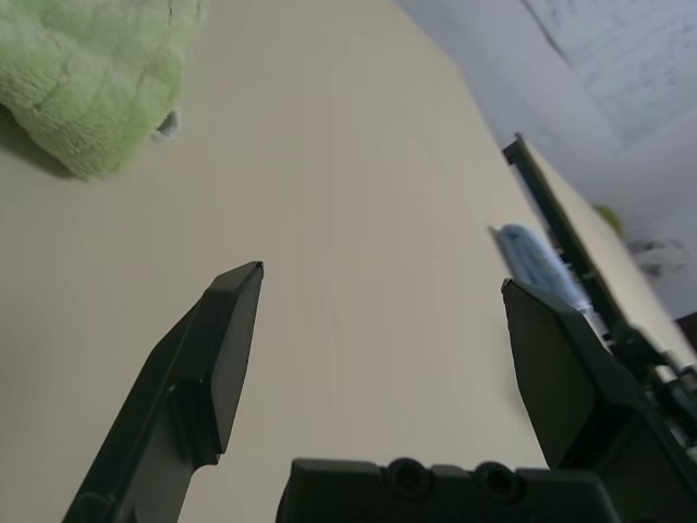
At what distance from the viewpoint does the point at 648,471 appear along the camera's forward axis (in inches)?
2.90

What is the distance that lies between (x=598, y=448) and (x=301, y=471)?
0.06 meters

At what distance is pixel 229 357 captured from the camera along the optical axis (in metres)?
0.10

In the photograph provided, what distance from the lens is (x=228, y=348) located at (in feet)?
0.31

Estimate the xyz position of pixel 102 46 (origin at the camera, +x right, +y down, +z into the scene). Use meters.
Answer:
(-0.095, -0.084, 0.165)

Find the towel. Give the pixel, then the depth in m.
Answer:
(88, 76), 0.155 m

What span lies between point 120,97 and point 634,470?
7.56 inches

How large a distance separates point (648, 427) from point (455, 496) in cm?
4.1

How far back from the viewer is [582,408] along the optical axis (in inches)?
3.36

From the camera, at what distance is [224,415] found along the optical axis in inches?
3.74

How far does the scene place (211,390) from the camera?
0.272ft

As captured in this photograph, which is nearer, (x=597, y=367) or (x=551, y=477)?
(x=551, y=477)

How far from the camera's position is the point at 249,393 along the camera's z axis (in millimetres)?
194

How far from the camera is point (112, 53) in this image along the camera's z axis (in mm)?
167

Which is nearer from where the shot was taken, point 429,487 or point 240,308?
point 429,487

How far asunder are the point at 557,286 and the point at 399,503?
534mm

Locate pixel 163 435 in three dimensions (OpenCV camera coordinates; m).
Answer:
(-0.033, 0.030, 0.076)

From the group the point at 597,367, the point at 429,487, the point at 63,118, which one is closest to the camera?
the point at 429,487
